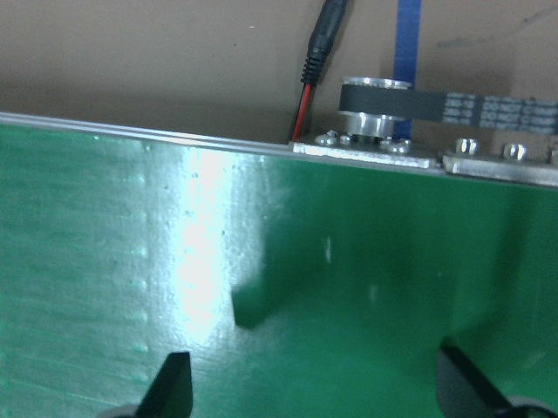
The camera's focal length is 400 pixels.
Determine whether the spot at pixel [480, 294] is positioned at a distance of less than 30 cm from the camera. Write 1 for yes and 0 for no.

1

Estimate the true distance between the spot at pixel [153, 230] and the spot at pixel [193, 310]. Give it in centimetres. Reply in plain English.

As the crow flies, the spot at pixel [153, 230] to the spot at pixel [193, 310] is 3.6 cm.

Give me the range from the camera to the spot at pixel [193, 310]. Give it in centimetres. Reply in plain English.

The camera depth at the spot at pixel [193, 310] is 16.2 cm.

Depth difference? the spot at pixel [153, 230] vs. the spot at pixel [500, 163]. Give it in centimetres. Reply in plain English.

From the camera, the spot at pixel [153, 230] is more distant than the spot at pixel [500, 163] by 3.5 cm.

